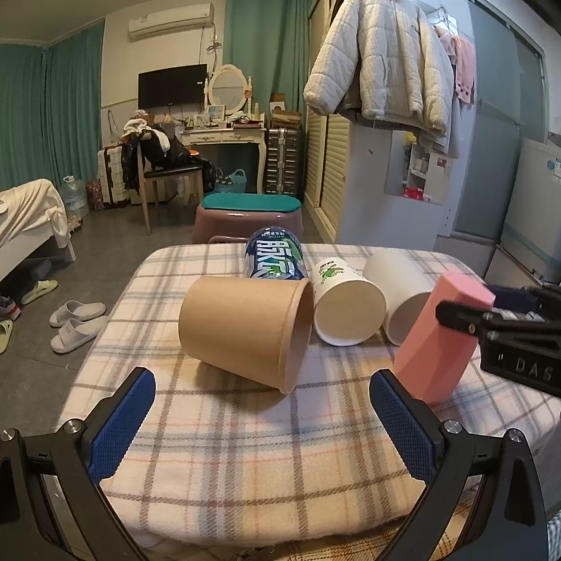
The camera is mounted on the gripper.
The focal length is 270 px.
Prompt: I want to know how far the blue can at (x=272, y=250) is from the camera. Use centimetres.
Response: 27.0 cm

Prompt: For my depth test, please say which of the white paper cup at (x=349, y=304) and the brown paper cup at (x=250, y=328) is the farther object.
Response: the white paper cup

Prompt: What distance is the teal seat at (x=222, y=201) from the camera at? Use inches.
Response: 31.0 in

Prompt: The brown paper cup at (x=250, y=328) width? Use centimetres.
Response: 7.0 cm

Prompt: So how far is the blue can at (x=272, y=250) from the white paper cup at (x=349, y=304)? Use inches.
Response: 3.8 in

